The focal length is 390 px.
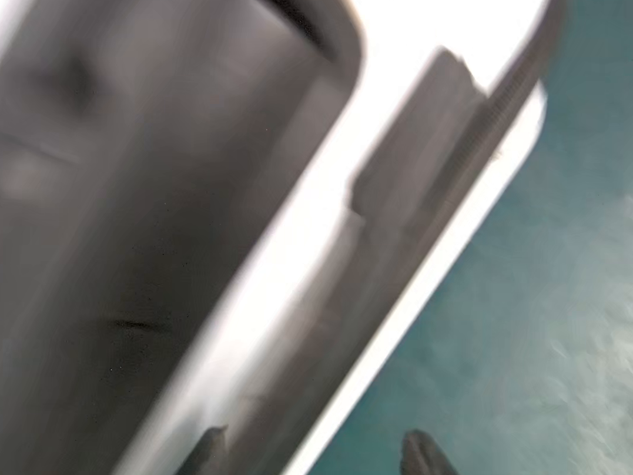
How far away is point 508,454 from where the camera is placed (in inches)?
10.99

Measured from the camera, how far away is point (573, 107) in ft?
0.957

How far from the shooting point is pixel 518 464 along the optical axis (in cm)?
27.6

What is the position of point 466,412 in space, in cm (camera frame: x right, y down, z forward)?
(11.1, 12.1, 29.2)

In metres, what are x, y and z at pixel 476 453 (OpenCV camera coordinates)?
(0.116, 0.146, 0.286)

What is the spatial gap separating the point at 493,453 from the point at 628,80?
269 millimetres

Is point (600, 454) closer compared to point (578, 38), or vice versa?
point (600, 454)

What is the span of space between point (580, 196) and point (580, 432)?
0.153 meters

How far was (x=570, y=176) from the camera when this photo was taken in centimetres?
28.7

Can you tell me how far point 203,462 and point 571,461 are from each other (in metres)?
0.287

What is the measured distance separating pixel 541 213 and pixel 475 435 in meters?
0.160

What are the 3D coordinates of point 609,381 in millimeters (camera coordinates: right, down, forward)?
(197, 91, 264)

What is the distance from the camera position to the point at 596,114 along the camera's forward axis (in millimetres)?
286

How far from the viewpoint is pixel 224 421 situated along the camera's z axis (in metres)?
0.120

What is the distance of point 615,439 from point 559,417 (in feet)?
0.108

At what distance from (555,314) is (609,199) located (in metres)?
0.085

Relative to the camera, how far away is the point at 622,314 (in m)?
0.266

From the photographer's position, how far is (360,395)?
32.1 cm

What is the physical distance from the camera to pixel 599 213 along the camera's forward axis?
278 millimetres
